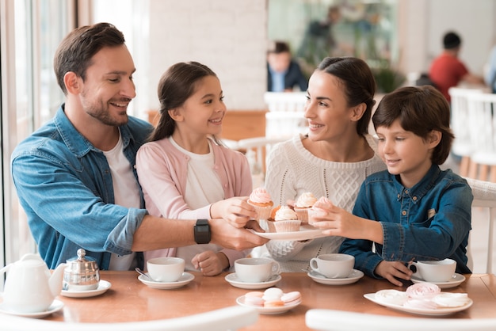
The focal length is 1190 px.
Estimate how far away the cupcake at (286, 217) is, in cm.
330.7
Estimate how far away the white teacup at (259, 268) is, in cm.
316.5
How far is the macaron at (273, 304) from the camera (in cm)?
294.2
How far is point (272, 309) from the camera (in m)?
2.938
